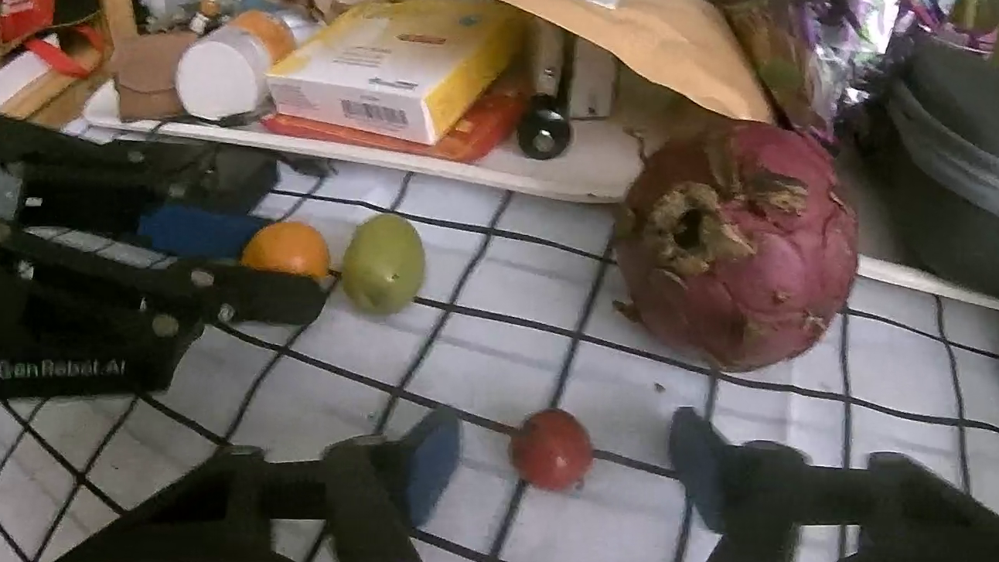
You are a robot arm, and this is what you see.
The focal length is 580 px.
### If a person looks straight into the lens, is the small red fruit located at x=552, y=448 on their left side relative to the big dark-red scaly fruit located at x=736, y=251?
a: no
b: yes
a

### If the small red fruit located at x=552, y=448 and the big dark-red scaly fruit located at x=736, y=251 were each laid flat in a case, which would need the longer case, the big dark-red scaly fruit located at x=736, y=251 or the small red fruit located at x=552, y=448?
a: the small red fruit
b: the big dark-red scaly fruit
b

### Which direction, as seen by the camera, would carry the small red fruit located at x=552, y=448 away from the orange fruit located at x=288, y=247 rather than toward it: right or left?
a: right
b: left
a

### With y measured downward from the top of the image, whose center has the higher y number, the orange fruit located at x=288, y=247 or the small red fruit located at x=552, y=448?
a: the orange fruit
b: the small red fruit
b

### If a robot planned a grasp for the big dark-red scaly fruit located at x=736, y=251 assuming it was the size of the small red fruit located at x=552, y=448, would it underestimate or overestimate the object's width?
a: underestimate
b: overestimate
a

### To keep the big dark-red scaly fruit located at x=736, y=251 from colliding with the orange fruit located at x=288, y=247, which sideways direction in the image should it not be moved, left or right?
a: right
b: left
b

